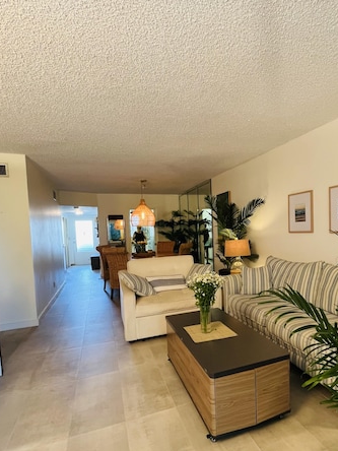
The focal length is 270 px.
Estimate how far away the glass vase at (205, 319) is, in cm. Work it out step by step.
Edges: (205, 305), (205, 333)
Physical size ~ 23.4 cm
Apparent size = 333 - 305 = 28 px
Distance from the camera = focal length * physical size / apparent size = 270 * 23.4 / 28 = 225.6 cm
